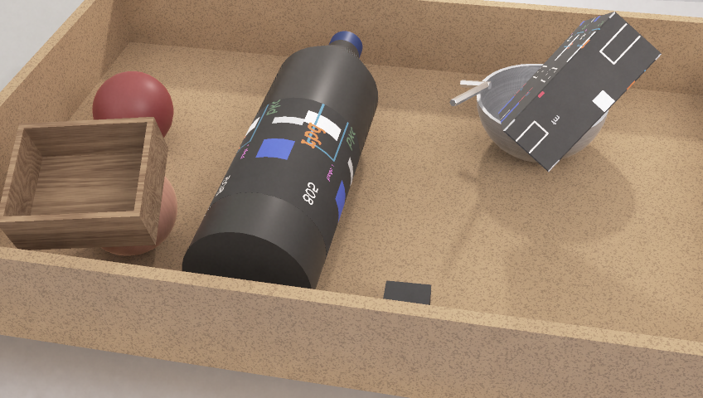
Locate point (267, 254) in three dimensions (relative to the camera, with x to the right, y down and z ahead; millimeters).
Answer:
(-53, 35, 586)

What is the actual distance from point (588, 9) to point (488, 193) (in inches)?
8.28

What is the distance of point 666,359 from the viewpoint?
0.524 metres

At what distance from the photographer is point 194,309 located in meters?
0.581

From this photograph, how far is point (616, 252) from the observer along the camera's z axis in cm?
68.8

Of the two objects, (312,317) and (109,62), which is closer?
(312,317)

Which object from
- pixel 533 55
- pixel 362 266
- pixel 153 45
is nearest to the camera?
pixel 362 266

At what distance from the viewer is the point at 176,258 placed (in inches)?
27.24

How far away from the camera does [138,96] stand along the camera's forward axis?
29.74 inches

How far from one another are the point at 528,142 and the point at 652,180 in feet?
0.796

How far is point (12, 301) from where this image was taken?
2.013ft

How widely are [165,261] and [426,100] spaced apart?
29.4 cm

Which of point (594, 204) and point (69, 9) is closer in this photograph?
point (594, 204)

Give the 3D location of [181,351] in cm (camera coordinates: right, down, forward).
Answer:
(-11.1, 9.9, 60.9)

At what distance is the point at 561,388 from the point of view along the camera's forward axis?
557mm

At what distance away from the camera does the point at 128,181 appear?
0.649 metres

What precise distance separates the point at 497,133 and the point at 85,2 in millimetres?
398
